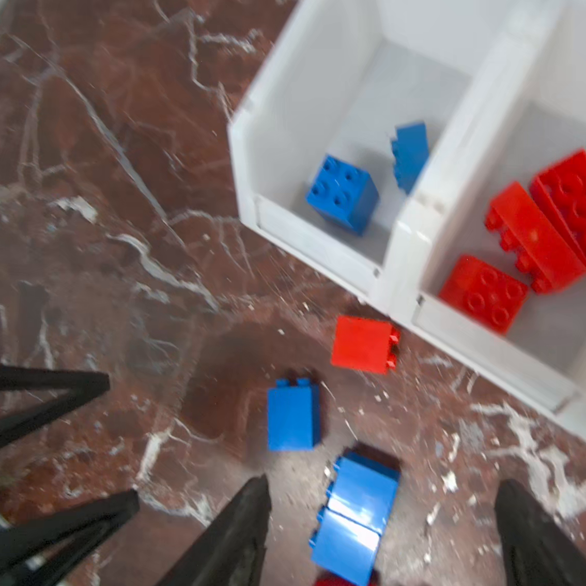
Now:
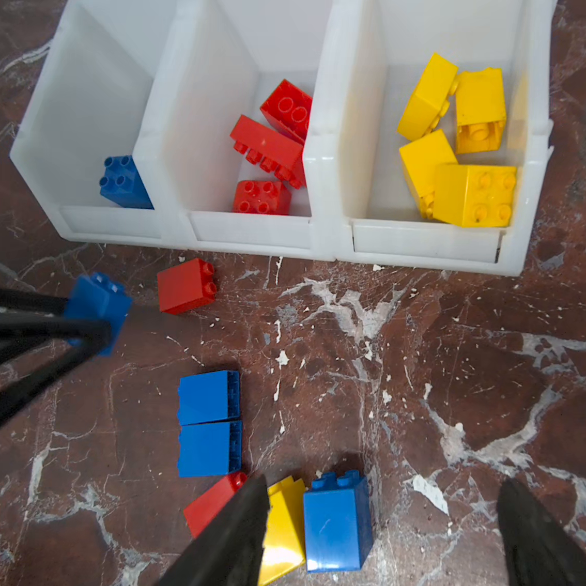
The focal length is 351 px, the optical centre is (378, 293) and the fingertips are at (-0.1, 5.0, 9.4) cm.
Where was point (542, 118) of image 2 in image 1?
out of view
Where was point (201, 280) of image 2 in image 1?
[387, 351]
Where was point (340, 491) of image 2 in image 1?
out of view
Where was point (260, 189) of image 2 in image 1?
[503, 289]
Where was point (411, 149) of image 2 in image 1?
out of view
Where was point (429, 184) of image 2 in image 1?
out of view
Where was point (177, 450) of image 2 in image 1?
[311, 524]
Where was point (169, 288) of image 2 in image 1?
[348, 342]
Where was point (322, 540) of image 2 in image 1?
out of view
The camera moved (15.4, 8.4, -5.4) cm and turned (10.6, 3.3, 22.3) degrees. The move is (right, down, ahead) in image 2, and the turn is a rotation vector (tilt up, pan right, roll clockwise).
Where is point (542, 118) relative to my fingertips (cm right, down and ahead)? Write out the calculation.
Match in image 1: out of view, so can't triangulate
Estimated depth ≈ 17.8 cm
Right of the camera ≈ 8.4 cm
Down from the camera ≈ -8.3 cm
Offset = (right, down, depth) - fingertips = (8.4, -8.3, 17.8) - (-0.1, 5.0, 9.4) = (8.5, -13.3, 8.4) cm
If I closed now, would that point be between the fingertips? no
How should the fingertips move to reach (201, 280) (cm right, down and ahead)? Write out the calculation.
Match in image 1: (387, 351)
Lens distortion: small
Corrected for the turn = (387, 351) rotated by (-10.6, -3.3, -22.3) degrees = (402, 414)
Disparity in x = 402 - 201 = 201 px
Pixels from centre = 402 - 378 = 24 px
Depth = (focal length × move right - pixels from centre × move ahead) / disparity = (351 × 15.4 - 24 × (-5.4)) / 201 = (5405.4 - (-129.6)) / 201 = 5535 / 201 = 27.5 cm
Right of the camera = (x - centre x) × depth / focal length = (201 - 378) × 27.5 / 351 = -13.9 cm
Down from the camera = (y - centre y) × depth / focal length = (280 - 293) × 27.5 / 351 = -1.0 cm
Offset = (right, down, depth) - fingertips = (-13.9, -1.0, 27.5) - (-0.1, 5.0, 9.4) = (-13.8, -6.0, 18.1) cm
If I closed now, would that point be between the fingertips? no
